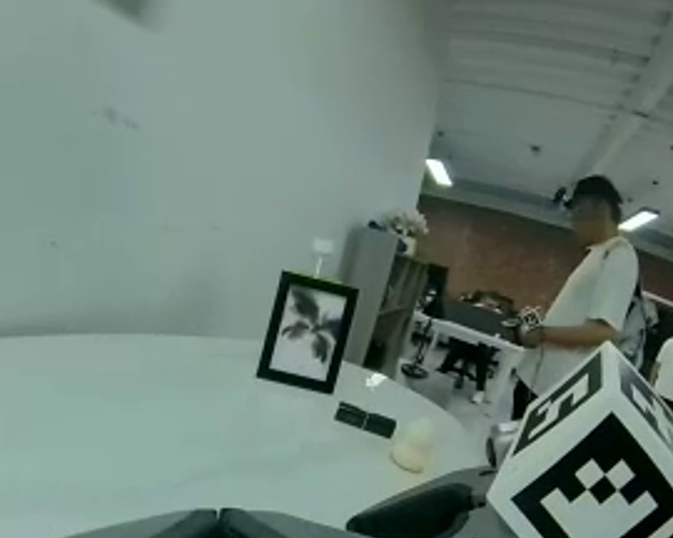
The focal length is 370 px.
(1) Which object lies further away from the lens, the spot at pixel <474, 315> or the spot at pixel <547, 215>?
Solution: The spot at pixel <547, 215> is the more distant one.
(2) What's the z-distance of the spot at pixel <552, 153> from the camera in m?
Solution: Roughly 4.00 m from the viewpoint.
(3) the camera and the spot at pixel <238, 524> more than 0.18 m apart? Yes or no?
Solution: No
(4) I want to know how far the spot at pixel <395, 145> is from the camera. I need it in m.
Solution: 1.67 m.
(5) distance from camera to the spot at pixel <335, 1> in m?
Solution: 0.97 m from the camera.
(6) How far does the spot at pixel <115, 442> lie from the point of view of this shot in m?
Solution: 0.27 m from the camera.
